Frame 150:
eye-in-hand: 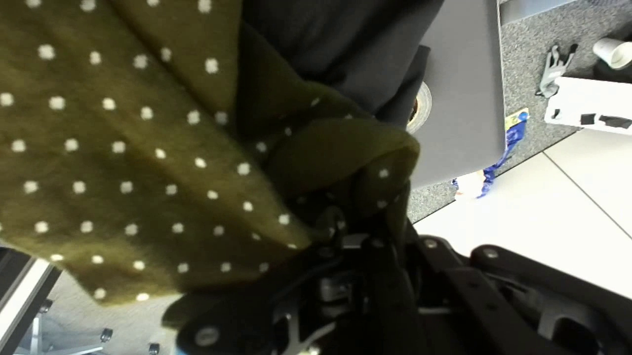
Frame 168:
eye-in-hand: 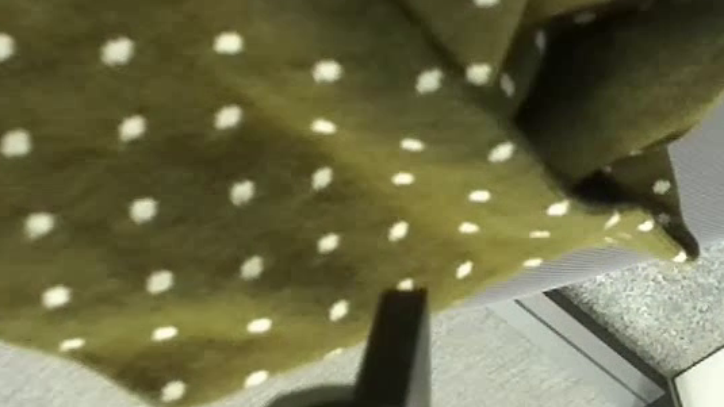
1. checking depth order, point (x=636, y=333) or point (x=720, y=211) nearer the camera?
Point (x=720, y=211).
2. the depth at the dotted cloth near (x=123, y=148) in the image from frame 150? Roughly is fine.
13 cm.
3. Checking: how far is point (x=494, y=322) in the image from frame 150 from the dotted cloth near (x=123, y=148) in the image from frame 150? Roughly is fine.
13 cm.
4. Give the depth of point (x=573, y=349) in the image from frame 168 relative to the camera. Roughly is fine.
205 cm.
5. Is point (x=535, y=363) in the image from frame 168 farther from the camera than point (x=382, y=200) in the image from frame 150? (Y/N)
Y.
